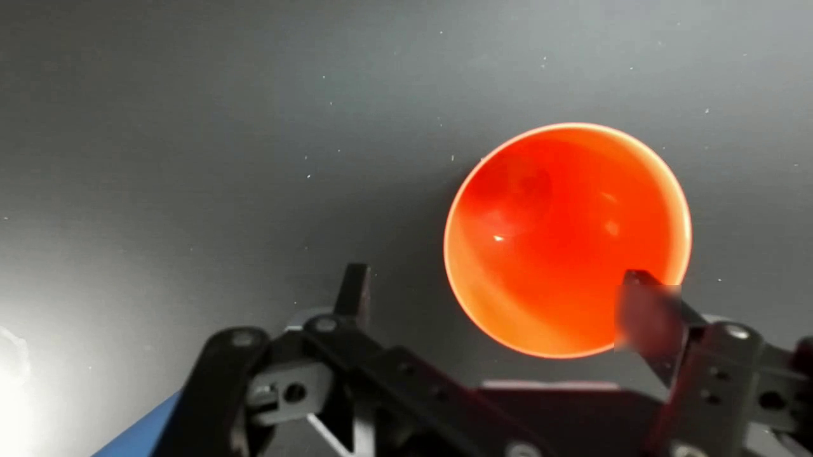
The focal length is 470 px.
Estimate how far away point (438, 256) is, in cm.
33.3
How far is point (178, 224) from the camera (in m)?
0.344
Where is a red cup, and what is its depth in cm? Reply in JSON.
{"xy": [568, 213], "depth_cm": 28.7}
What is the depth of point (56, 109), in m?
0.332
